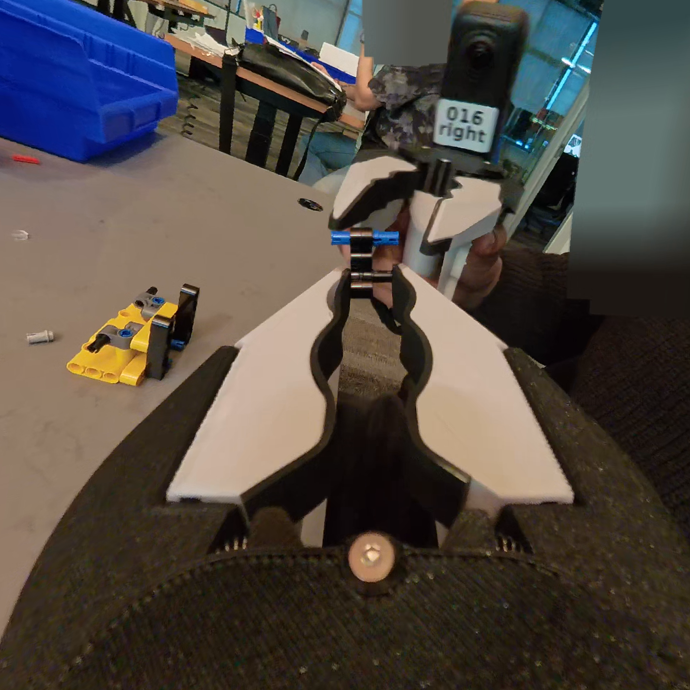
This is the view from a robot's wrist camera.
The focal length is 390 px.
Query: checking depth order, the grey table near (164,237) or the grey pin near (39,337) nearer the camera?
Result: the grey pin
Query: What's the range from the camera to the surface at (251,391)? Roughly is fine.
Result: 9 centimeters
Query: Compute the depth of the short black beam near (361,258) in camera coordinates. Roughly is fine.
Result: 13 centimeters
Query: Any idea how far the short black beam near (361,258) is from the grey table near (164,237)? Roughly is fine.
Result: 25 centimeters
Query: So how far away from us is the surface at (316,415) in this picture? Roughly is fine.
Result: 8 centimeters
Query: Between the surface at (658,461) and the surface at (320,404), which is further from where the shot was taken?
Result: the surface at (658,461)
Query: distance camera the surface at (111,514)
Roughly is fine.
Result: 7 centimeters
